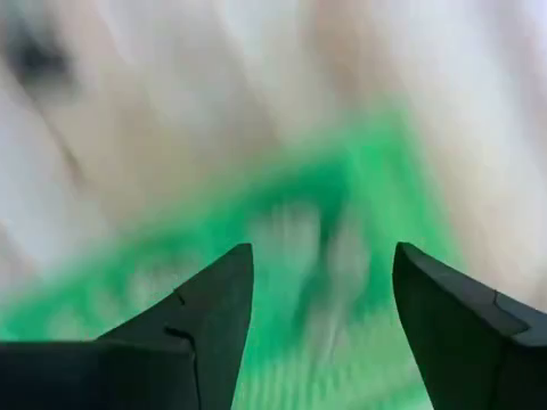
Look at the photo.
- viewer distance to the bright green tray at pixel <275, 284>: 189 millimeters
- direct distance the bright green tray at pixel <275, 284>–the spot at pixel <287, 181>: 53 millimeters
- lens-to-spot at pixel <381, 76> distance: 171 millimeters
